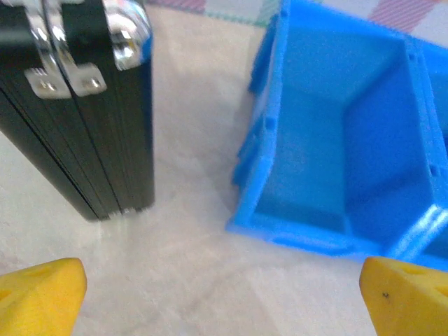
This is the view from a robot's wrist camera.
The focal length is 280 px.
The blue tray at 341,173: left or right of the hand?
The answer is right.
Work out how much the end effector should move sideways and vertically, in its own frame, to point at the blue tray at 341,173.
You'd move 5.9 in to the right and 3.2 in down.
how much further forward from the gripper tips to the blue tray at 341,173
9.2 in ahead.
